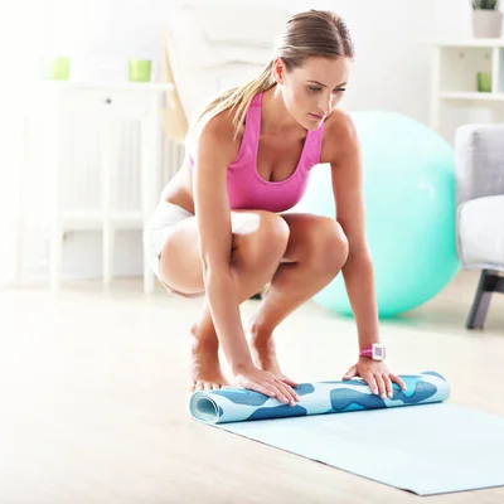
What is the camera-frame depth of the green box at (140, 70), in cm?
601.1
